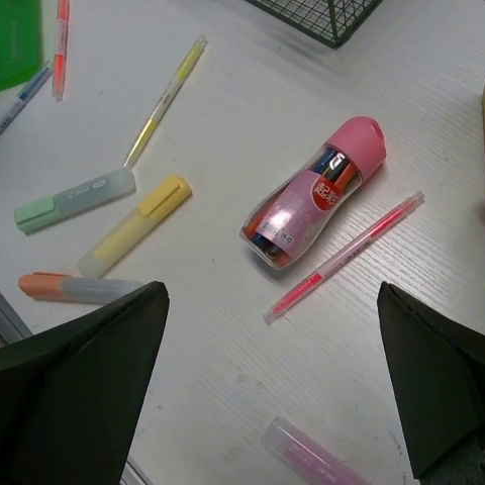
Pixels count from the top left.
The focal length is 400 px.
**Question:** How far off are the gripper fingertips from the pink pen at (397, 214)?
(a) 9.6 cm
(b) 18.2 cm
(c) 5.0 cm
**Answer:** (b) 18.2 cm

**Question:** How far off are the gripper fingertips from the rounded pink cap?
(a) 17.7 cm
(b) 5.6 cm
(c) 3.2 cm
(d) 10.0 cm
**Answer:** (a) 17.7 cm

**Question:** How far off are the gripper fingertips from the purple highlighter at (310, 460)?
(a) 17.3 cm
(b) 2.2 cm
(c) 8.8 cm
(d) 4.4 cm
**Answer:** (a) 17.3 cm

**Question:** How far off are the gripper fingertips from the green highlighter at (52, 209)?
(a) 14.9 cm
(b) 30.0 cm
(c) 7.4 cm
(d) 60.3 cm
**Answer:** (b) 30.0 cm

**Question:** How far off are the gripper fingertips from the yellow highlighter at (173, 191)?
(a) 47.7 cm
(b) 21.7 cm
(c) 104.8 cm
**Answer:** (b) 21.7 cm

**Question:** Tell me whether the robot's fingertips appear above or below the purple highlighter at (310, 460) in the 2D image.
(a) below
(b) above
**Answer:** (b) above

